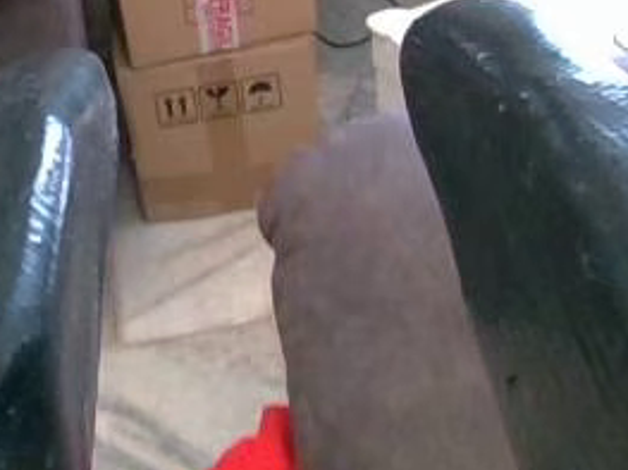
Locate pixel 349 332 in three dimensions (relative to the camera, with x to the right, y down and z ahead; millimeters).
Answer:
(13, 38, 393)

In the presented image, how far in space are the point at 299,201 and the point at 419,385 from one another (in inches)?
4.16

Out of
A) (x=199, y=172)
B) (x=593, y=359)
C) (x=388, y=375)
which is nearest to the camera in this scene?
(x=593, y=359)

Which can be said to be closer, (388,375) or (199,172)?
(388,375)

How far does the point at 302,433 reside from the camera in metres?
0.41

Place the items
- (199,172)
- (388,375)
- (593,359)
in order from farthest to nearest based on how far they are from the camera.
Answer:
1. (199,172)
2. (388,375)
3. (593,359)

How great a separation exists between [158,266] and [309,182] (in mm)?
735

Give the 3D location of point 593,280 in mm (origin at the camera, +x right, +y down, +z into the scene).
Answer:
(18, 3, 65)

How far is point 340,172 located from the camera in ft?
1.42

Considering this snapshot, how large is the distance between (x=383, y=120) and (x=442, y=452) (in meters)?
0.16

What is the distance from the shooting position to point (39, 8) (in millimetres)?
793

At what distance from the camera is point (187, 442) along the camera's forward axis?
0.97 meters

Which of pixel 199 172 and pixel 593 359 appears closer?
pixel 593 359

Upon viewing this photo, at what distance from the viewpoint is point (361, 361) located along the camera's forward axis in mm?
385

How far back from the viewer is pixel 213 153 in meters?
1.14

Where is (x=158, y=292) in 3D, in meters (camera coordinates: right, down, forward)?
(-0.183, 0.066, 1.117)

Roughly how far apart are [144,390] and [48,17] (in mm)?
415

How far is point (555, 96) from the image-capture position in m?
0.07

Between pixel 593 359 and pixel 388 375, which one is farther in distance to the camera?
pixel 388 375

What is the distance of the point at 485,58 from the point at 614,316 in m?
0.03

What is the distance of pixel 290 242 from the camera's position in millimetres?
435

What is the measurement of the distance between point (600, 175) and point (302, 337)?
0.35 meters

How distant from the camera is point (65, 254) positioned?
0.06 metres
